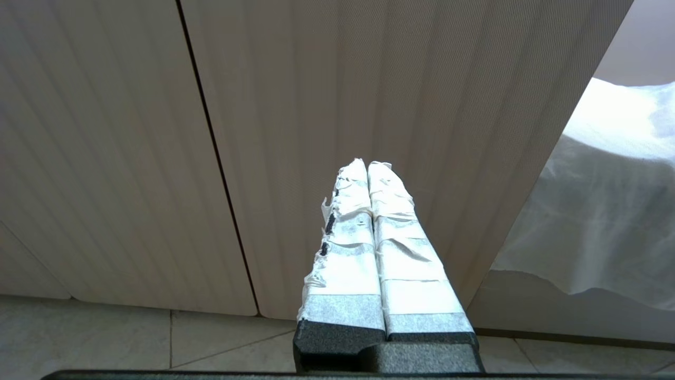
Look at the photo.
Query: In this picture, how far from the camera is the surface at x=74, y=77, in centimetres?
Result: 37.2 centimetres.
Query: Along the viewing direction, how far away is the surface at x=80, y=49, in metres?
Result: Estimated at 0.350 metres.
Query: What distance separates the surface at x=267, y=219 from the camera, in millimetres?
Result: Approximately 508 millimetres.
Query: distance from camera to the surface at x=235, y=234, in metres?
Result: It's about 0.534 metres away.
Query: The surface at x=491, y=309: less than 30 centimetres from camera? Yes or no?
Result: No.
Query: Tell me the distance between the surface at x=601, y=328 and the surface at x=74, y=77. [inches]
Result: I'd say 37.9 inches.
